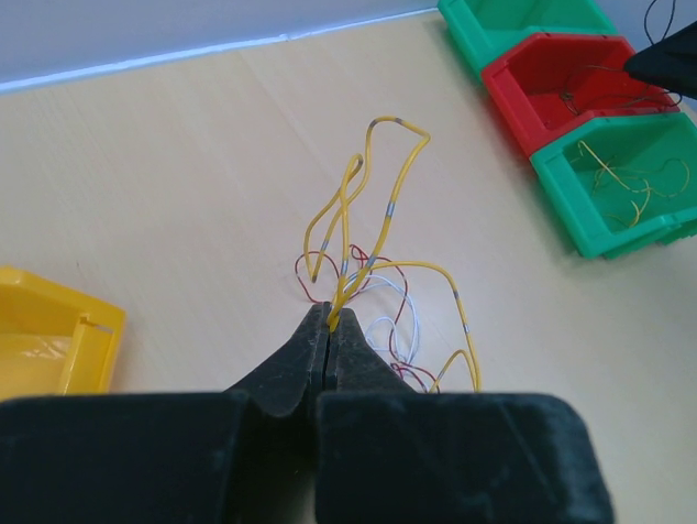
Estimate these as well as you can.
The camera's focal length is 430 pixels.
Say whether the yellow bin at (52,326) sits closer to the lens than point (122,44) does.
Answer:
yes
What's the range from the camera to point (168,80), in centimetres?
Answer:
39 centimetres, roughly.
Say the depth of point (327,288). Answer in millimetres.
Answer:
Looks like 338 millimetres.
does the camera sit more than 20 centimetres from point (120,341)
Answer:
yes
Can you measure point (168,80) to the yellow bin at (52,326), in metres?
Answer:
It's about 0.24 metres.
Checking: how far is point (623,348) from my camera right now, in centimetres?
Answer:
Close to 39 centimetres.
